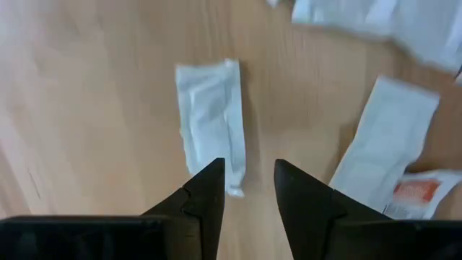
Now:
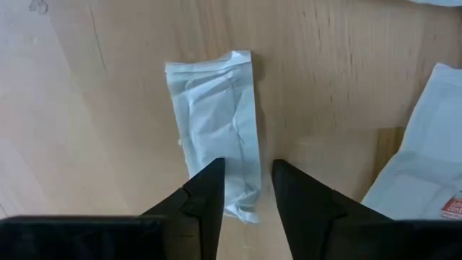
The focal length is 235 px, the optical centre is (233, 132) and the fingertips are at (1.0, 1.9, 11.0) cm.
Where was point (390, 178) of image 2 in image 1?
[349, 164]
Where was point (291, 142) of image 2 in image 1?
[274, 134]
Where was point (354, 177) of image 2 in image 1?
[323, 163]
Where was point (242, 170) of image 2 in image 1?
[230, 154]
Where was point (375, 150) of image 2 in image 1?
[338, 142]
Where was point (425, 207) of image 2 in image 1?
[377, 188]
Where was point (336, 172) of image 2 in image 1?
[309, 159]
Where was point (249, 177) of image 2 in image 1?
[236, 160]
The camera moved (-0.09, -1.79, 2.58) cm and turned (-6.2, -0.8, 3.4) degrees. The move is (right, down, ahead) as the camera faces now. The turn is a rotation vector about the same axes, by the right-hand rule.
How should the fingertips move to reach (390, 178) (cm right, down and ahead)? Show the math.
Same point in image 1: (349, 164)
Lens distortion: small
Corrected for the turn = (349, 164) rotated by (6.2, 0.8, -3.4) degrees = (353, 132)
Disparity in y = 132 - 178 = -46 px
Pixels from centre = 132 - 132 = 0 px
Depth = (focal length * move down - pixels from centre * move ahead) / disparity = (235 * (-1.79) - 0 * 2.58) / (-46) = (-420.65 - 0) / (-46) = -420.65 / (-46) = 9.1 cm
Right of the camera = (x - centre x) * depth / focal length = (390 - 233) * 9.1 / 235 = 6.1 cm
Down from the camera = (y - centre y) * depth / focal length = (178 - 132) * 9.1 / 235 = 1.8 cm
From the fingertips = (right, down, depth) - fingertips = (6.1, 1.8, 9.1) - (1.0, 1.9, 11.0) = (5.1, -0.1, -1.9) cm
Between the fingers? no
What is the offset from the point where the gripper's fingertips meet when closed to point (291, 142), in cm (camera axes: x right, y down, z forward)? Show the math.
Same point in image 1: (274, 134)
Lens distortion: small
Corrected for the turn = (274, 134) rotated by (6.2, 0.8, -3.4) degrees = (277, 106)
Disparity in y = 106 - 142 = -36 px
Pixels from centre = 106 - 132 = -26 px
Depth = (focal length * move down - pixels from centre * move ahead) / disparity = (235 * (-1.79) - (-26) * 2.58) / (-36) = (-420.65 - (-67.08)) / (-36) = -353.57 / (-36) = 9.8 cm
Right of the camera = (x - centre x) * depth / focal length = (291 - 233) * 9.8 / 235 = 2.4 cm
Down from the camera = (y - centre y) * depth / focal length = (142 - 132) * 9.8 / 235 = 0.4 cm
From the fingertips = (right, down, depth) - fingertips = (2.4, 0.4, 9.8) - (1.0, 1.9, 11.0) = (1.4, -1.5, -1.2) cm
Between the fingers? maybe
